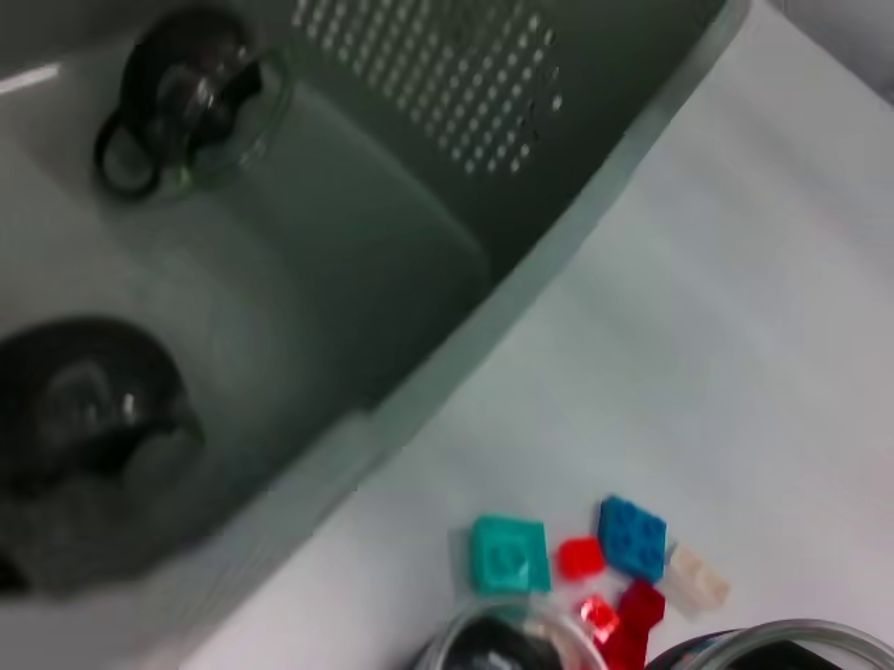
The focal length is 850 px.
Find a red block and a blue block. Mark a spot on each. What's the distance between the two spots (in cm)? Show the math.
Red block: at (579, 557), depth: about 37.8 cm
Blue block: at (632, 533), depth: about 40.0 cm
Difference in the image plane: about 2.9 cm
Depth difference = 40.0 - 37.8 = 2.2 cm
Distance = sqrt(difference in the image plane^2 + depth difference^2) = sqrt(2.9^2 + 2.2^2) = 3.6 cm
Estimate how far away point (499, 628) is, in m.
0.329
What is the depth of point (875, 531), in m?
0.483
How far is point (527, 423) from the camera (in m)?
0.420
